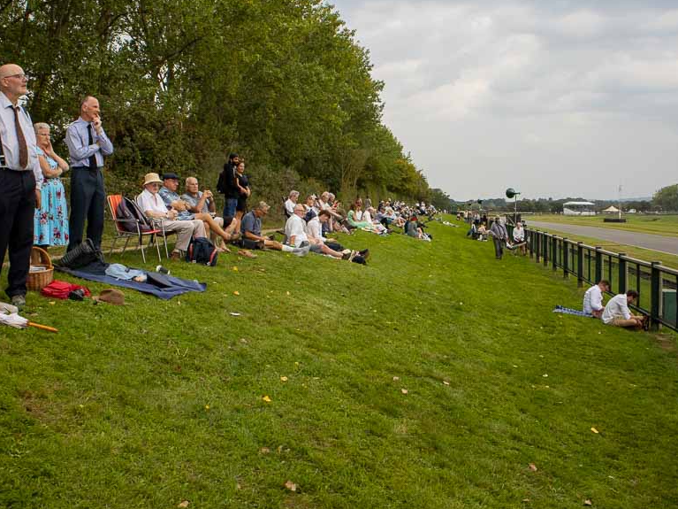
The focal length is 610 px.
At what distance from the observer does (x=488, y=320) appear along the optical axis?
13076 millimetres

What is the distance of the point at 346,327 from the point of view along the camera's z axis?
9249 mm

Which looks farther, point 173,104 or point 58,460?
point 173,104

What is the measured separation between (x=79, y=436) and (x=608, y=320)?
42.0 feet

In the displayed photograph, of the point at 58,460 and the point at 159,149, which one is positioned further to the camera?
the point at 159,149

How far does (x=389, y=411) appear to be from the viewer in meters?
6.51

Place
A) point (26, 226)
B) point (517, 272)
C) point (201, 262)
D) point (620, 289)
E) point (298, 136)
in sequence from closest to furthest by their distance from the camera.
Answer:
point (26, 226) < point (201, 262) < point (620, 289) < point (517, 272) < point (298, 136)

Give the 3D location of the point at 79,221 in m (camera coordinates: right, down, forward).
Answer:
(-3.46, -0.44, 7.89)

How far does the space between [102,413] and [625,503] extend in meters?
4.68

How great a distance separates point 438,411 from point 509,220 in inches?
1622

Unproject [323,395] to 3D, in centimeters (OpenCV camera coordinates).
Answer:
(-17, 142, 628)

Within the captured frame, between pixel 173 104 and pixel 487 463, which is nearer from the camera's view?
pixel 487 463

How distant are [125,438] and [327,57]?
119ft

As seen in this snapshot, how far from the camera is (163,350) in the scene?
6.09m

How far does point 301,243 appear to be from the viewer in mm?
15596

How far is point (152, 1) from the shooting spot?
18795 millimetres

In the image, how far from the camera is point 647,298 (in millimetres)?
14543

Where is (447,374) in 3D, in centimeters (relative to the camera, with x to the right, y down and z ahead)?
(147, 161, 849)

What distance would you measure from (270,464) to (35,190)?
366 cm

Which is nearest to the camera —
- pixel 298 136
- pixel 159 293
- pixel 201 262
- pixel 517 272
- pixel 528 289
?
pixel 159 293

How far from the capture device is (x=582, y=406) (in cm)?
843

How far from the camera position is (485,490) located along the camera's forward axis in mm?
5463

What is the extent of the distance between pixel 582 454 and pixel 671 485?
82 cm
